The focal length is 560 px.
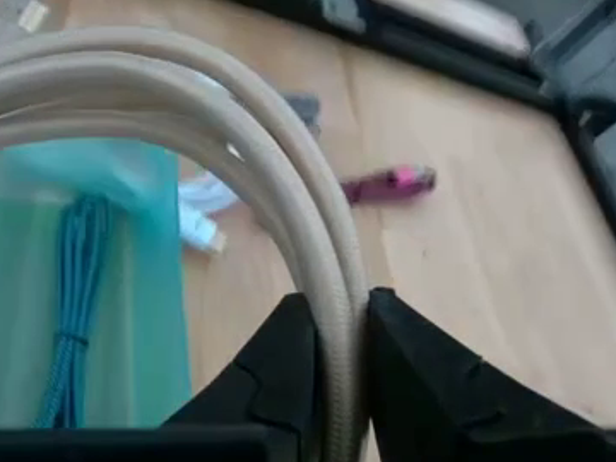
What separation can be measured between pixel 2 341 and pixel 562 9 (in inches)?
152.56

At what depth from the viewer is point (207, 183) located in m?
0.339

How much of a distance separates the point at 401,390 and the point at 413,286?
32.7cm

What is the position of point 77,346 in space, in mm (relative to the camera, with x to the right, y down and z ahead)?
(-106, 53, 249)

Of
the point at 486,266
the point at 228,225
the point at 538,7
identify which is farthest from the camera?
the point at 538,7

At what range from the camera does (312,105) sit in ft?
1.322

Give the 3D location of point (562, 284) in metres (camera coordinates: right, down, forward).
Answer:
(0.220, 0.047, 0.491)

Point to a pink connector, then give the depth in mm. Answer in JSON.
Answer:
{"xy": [389, 180], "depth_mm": 426}

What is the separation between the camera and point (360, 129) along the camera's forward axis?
46.4 centimetres

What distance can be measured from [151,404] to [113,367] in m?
0.026

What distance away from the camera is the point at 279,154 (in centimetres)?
10.8

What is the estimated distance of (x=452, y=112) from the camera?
552 mm

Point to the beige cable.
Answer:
(72, 96)

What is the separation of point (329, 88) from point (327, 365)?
0.404 meters

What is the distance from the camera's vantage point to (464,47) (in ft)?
1.992

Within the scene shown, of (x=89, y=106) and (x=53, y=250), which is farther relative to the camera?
(x=53, y=250)

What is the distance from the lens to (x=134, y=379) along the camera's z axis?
10.41 inches

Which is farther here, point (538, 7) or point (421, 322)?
point (538, 7)

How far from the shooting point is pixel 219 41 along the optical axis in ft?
1.419

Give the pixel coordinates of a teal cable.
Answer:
[77,310]
